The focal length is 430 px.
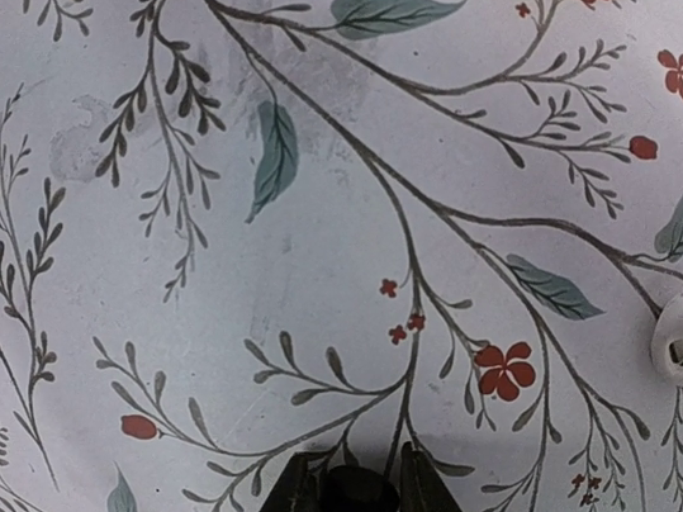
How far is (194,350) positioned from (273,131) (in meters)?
0.05

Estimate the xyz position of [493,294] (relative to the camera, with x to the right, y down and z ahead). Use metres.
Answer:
(0.034, 0.009, 0.092)

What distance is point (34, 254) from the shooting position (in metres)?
0.10

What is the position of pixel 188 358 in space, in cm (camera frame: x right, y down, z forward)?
(-3.6, 2.4, 9.5)

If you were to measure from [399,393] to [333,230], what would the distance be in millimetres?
39

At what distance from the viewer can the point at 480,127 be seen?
0.297 ft

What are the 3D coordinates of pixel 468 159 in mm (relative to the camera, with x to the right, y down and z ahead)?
(28, -21, 91)

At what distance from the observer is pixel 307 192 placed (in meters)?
0.09

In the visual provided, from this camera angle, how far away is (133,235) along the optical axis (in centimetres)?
9.4

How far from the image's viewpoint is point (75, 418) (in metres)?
0.10

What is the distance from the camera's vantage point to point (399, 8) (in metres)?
0.09

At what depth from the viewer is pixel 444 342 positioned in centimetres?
9.3

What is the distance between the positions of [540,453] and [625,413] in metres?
0.03

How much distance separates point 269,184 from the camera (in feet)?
0.30

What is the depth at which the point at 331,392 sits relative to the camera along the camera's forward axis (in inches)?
3.71

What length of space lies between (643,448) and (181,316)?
5.02 inches

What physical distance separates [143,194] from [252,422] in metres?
0.06

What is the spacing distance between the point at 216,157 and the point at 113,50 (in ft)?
0.14
